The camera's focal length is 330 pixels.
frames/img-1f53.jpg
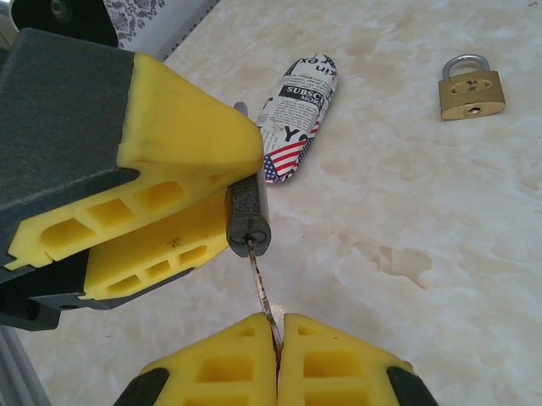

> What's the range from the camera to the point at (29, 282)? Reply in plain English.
Roughly 102 millimeters.
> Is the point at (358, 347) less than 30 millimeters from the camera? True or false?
false
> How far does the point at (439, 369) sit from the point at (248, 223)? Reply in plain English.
Around 194 millimeters.
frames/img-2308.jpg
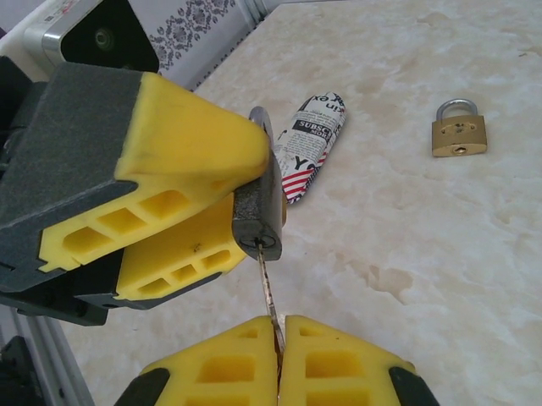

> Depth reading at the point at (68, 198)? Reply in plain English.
Roughly 73 millimeters.
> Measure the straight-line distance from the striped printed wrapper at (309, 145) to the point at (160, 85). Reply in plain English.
Roughly 309 millimeters.
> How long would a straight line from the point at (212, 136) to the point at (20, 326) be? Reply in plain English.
About 559 millimeters, straight-line.
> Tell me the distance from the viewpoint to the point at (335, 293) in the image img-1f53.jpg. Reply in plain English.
Close to 263 millimeters.
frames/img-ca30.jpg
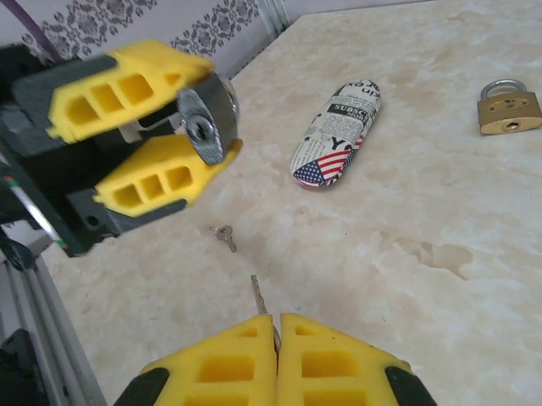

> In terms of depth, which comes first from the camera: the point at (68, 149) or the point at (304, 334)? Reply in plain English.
The nearer one is the point at (304, 334).
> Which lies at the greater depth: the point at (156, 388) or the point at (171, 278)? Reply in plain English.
The farther one is the point at (171, 278).
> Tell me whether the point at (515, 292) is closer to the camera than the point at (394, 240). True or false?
true
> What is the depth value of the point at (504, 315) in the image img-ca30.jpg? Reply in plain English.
223 millimeters.
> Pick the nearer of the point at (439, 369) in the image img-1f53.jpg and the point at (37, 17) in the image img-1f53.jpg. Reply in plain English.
It's the point at (37, 17) in the image img-1f53.jpg.
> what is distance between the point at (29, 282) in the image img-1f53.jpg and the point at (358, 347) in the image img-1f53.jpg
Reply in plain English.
approx 99 millimeters
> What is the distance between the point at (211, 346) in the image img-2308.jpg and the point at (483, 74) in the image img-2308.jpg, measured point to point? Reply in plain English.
I'd say 436 millimeters.
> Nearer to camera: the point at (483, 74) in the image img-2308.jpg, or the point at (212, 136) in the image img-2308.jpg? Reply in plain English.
The point at (212, 136) in the image img-2308.jpg is the nearer one.
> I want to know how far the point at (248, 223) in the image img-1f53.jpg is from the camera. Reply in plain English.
I'd say 90 millimeters.
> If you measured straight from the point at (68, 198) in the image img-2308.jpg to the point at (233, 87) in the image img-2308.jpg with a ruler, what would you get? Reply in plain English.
About 570 millimeters, straight-line.
